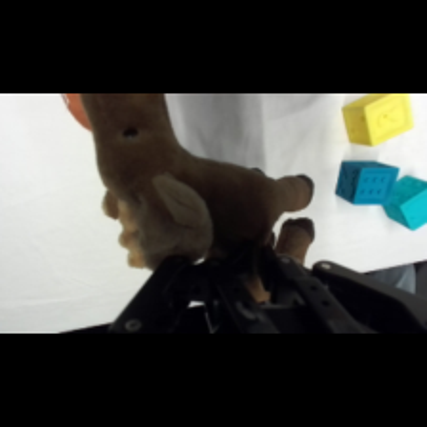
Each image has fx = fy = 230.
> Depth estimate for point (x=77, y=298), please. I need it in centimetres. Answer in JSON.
{"estimate_cm": 46.6}
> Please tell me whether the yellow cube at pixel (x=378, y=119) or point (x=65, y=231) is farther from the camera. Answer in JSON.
{"estimate": "point (x=65, y=231)"}
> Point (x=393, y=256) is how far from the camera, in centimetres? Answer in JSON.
{"estimate_cm": 45.3}
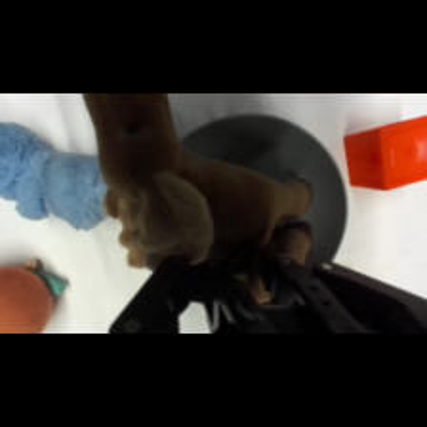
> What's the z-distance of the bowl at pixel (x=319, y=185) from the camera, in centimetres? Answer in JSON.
{"estimate_cm": 21.9}
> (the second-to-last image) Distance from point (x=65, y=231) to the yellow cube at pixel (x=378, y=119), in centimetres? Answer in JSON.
{"estimate_cm": 51.2}
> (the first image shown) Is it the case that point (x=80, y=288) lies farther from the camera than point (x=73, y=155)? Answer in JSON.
{"estimate": true}
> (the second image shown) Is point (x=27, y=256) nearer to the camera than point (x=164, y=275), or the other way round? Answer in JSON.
{"estimate": "point (x=164, y=275)"}
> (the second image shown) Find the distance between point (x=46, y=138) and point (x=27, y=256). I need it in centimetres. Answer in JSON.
{"estimate_cm": 13.4}
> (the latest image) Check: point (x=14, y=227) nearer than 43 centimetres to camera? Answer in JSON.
{"estimate": true}
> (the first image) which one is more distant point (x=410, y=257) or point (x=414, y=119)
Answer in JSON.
{"estimate": "point (x=410, y=257)"}
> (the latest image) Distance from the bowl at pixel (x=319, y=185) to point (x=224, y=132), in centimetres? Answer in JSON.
{"estimate_cm": 10.3}
